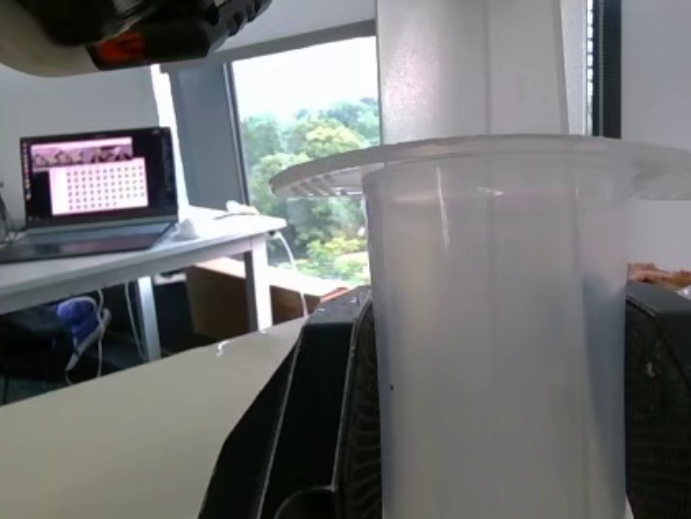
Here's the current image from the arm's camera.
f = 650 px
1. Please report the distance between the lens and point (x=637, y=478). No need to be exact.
8 centimeters
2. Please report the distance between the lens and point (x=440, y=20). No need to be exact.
9 centimeters
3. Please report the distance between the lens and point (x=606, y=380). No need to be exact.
8 centimeters
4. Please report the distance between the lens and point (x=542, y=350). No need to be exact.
7 centimeters
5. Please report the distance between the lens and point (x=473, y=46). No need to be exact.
8 centimeters
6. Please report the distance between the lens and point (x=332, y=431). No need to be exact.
7 centimeters
